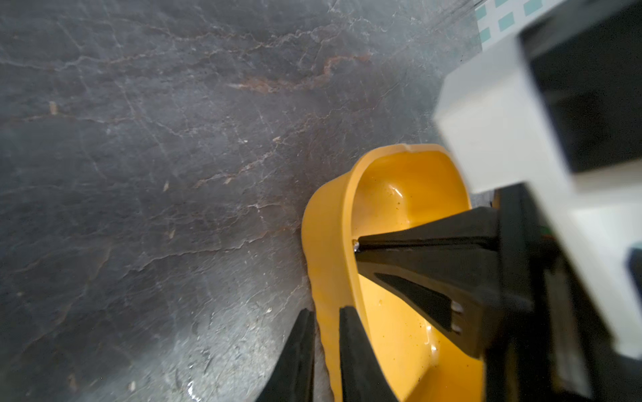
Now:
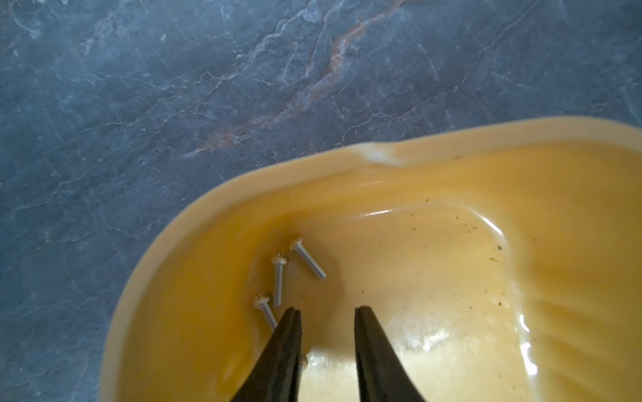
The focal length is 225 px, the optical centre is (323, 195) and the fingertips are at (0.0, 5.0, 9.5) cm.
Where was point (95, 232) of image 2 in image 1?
[131, 120]
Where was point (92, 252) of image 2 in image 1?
[125, 138]
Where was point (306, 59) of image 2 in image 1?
[312, 60]
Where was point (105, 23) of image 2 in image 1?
out of view
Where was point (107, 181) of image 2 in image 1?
[149, 77]
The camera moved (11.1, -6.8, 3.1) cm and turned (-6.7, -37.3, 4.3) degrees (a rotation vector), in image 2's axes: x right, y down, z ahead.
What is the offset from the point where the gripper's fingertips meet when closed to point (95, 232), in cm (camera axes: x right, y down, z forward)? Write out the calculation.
In image 1: (131, 120)
Lens distortion: small
With the camera's turn undone = (131, 120) rotated by (6.7, 37.3, -4.3) degrees = (303, 119)
Disparity in x = 303 - 95 = 208 px
Pixels from centre = 303 - 323 = -20 px
Depth = (focal length * move right - pixels from centre * move ahead) / disparity = (225 * 11.1 - (-20) * 3.1) / 208 = (2497.5 - (-62)) / 208 = 2559.5 / 208 = 12.3 cm
Right of the camera = (x - centre x) * depth / focal length = (95 - 323) * 12.3 / 225 = -12.5 cm
Down from the camera = (y - centre y) * depth / focal length = (232 - 195) * 12.3 / 225 = 2.0 cm
Offset = (right, down, depth) - fingertips = (-12.5, 2.0, 12.3) - (0.0, 5.0, 9.5) = (-12.5, -3.0, 2.8) cm
Would the fingertips close on that exact spot? no
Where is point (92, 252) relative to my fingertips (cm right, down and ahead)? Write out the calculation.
In image 1: (125, 138)
Lens distortion: small
With the camera's turn undone = (125, 138) rotated by (6.7, 37.3, -4.3) degrees = (301, 134)
Disparity in x = 301 - 92 = 209 px
Pixels from centre = 301 - 323 = -22 px
Depth = (focal length * move right - pixels from centre * move ahead) / disparity = (225 * 11.1 - (-22) * 3.1) / 209 = (2497.5 - (-68.2)) / 209 = 2565.7 / 209 = 12.3 cm
Right of the camera ≈ -12.7 cm
Down from the camera ≈ 2.9 cm
Offset = (right, down, depth) - fingertips = (-12.7, 2.9, 12.3) - (0.0, 5.0, 9.5) = (-12.7, -2.1, 2.8) cm
Would the fingertips close on that exact spot? no
